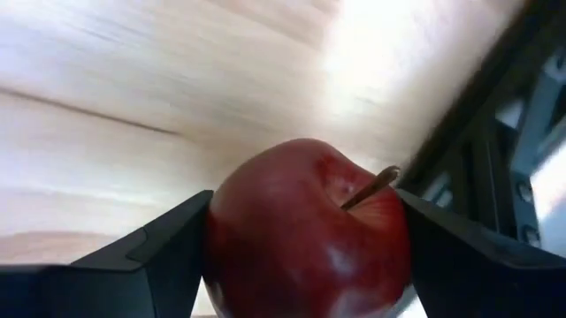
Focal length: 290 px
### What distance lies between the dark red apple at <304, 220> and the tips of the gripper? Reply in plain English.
About 0.037m.

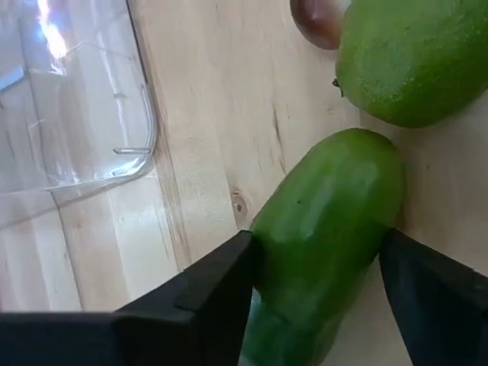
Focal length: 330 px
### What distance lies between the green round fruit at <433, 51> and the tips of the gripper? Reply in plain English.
About 0.065m.

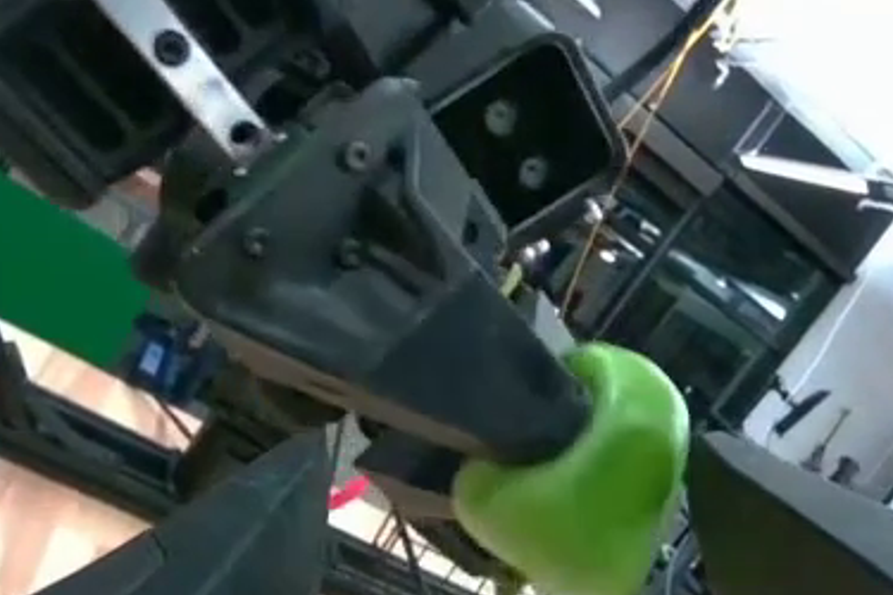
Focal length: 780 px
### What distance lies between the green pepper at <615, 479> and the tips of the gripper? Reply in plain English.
About 0.012m.

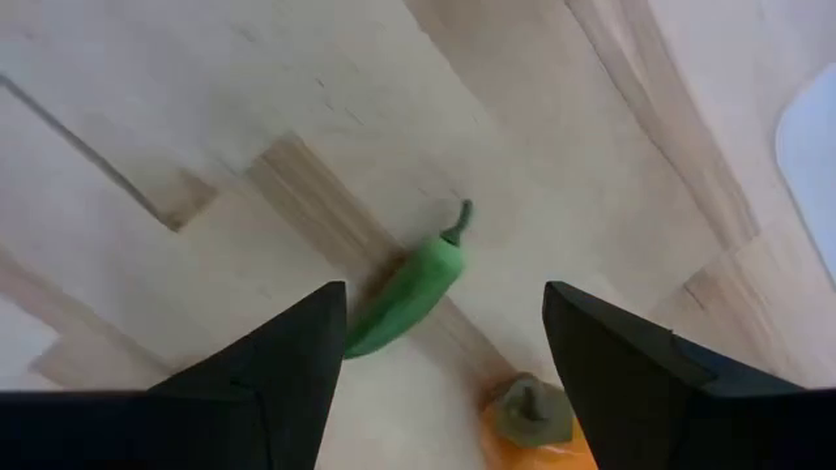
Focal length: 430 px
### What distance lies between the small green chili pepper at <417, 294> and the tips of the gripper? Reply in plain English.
About 0.016m.

